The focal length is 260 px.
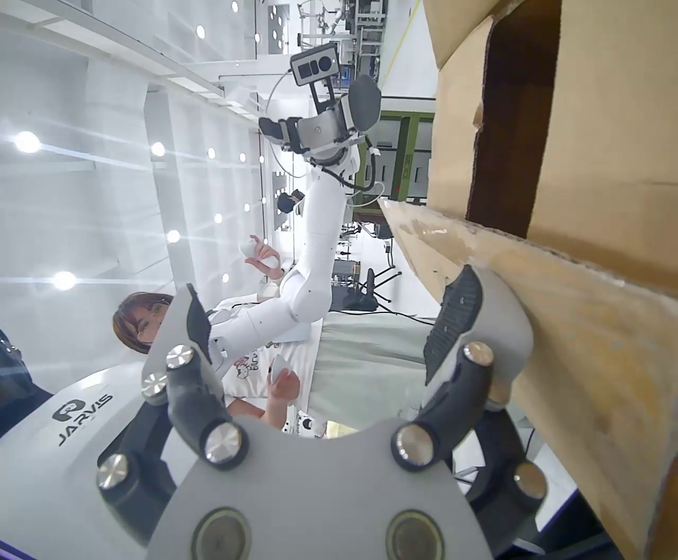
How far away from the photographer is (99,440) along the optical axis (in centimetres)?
26.3

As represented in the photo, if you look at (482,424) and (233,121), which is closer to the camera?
(482,424)

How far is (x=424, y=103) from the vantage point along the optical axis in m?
1.678

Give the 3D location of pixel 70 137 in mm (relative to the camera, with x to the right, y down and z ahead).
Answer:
(-3030, -1558, 2792)

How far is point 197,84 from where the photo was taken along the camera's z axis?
3.974 metres

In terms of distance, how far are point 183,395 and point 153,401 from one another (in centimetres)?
1.7

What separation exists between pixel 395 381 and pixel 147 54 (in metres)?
4.626

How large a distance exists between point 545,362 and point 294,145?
0.344 meters

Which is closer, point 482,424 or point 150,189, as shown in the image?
point 482,424

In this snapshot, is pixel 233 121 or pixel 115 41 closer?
pixel 115 41

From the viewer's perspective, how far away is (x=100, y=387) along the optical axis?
31.9 centimetres

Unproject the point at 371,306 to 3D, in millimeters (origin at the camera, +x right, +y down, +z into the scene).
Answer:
(481, 420, 2811)

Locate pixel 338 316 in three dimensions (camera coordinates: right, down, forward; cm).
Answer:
(3.3, 14.5, 77.6)

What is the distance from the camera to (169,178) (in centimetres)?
421.1

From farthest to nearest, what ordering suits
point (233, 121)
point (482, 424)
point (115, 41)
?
point (233, 121) → point (115, 41) → point (482, 424)

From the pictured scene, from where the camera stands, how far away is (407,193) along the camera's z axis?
6.406 ft

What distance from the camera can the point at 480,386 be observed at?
0.222ft

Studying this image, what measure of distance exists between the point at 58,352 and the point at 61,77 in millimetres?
3154

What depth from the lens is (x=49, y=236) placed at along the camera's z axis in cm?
268.2

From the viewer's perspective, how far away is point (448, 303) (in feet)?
0.315

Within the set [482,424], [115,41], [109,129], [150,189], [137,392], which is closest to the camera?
[482,424]

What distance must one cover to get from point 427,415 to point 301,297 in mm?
480
